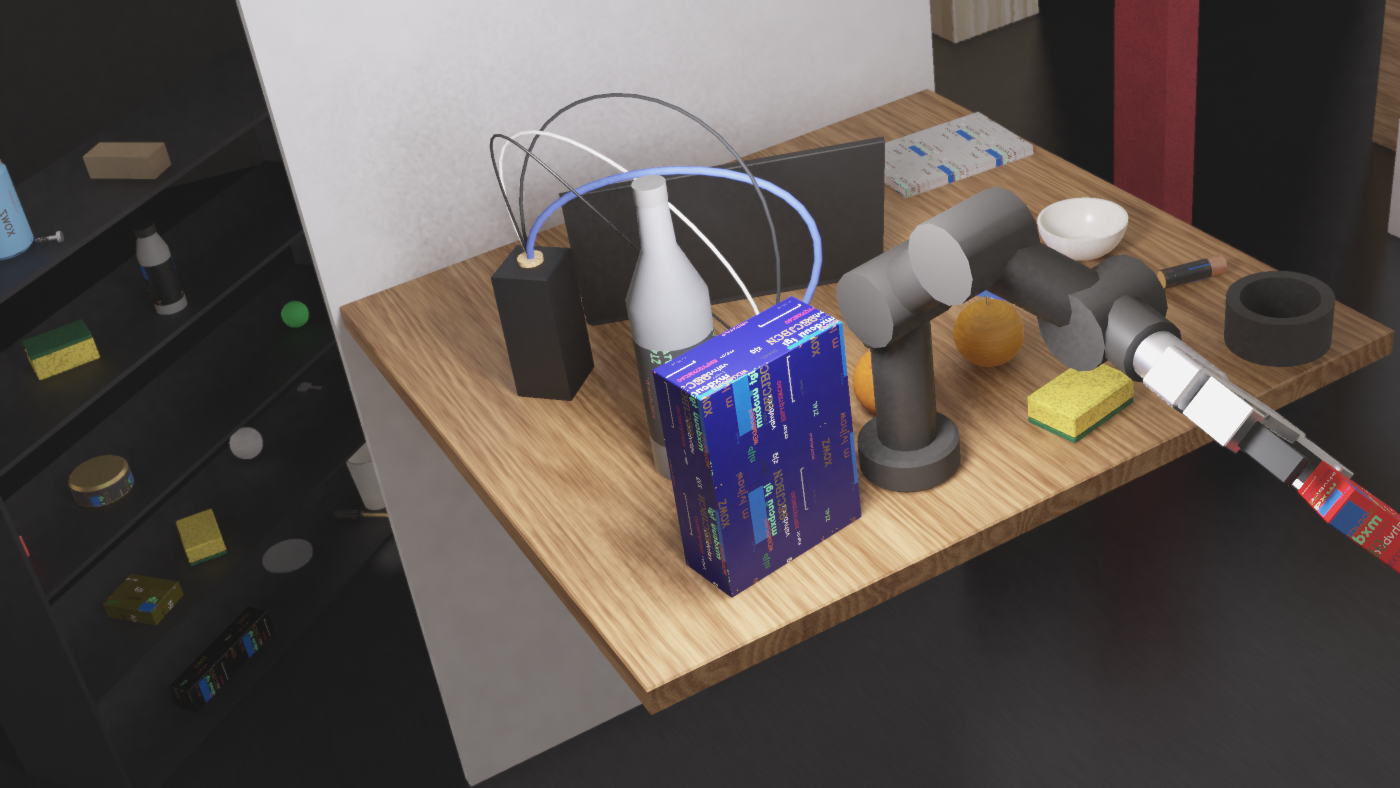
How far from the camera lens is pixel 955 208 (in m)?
1.37

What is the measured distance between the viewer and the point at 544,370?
1.75 metres

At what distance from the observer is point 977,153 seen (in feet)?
6.83

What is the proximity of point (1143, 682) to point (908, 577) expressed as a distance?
1.07m

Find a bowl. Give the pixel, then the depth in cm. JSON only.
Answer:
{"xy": [1083, 227], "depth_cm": 190.4}

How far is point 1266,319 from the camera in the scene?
1.64 metres

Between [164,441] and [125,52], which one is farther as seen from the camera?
[125,52]

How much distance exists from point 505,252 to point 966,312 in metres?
0.62

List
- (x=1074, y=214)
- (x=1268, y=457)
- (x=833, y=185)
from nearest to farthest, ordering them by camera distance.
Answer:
(x=1268, y=457)
(x=833, y=185)
(x=1074, y=214)

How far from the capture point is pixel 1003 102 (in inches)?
159.51

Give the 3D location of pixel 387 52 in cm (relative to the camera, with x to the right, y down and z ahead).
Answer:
(-34.6, -37.8, 188.9)

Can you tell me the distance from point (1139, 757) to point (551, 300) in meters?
1.14

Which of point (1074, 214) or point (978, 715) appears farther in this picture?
point (978, 715)

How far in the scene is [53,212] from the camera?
7.591ft

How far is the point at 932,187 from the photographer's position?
204.5 cm

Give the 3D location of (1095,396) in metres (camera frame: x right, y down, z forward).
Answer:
(0.371, 0.002, 1.603)

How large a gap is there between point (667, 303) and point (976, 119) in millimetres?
790

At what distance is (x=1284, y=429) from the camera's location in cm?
129.6
